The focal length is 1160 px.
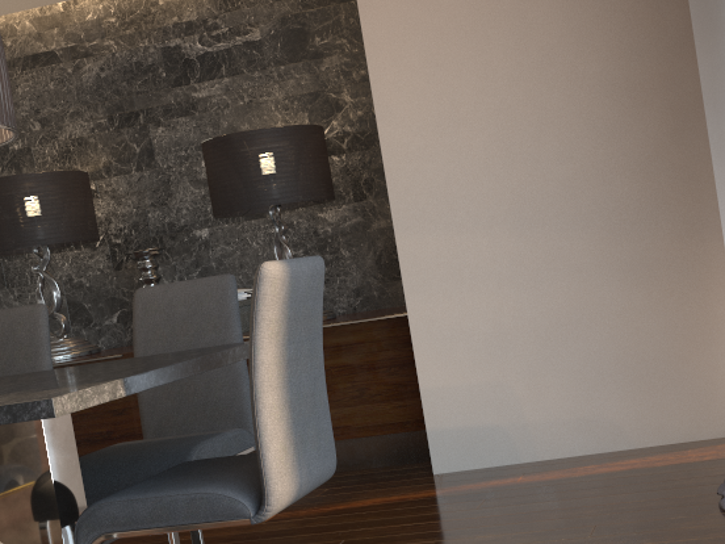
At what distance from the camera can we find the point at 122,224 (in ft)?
21.0

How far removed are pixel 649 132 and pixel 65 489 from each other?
8.98ft

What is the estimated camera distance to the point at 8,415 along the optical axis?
2.40 m

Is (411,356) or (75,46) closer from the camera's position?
(411,356)

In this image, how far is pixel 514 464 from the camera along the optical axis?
4.79m

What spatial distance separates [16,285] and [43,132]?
860 millimetres

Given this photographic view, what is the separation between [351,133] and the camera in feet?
19.5

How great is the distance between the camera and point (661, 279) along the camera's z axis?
181 inches

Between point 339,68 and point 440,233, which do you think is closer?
point 440,233

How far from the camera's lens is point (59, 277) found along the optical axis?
6529 mm

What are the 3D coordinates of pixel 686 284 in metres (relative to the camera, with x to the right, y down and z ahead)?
(1.31, 0.05, 4.59)

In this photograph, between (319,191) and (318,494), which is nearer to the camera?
(318,494)

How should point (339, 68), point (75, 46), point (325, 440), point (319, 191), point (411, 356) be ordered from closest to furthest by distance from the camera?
point (325, 440) < point (411, 356) < point (319, 191) < point (339, 68) < point (75, 46)

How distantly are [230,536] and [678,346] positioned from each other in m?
1.92

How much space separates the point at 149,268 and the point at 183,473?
3201 mm

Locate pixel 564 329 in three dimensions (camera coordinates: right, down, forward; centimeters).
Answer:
(83, 24, 472)

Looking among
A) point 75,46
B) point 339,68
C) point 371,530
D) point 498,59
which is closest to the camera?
point 371,530

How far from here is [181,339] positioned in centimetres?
384

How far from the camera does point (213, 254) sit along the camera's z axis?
245 inches

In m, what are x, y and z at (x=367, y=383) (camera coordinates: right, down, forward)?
(0.02, 0.50, 5.24)

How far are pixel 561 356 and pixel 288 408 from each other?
227 cm

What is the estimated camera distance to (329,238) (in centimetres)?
601

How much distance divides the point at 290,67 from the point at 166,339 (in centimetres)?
252
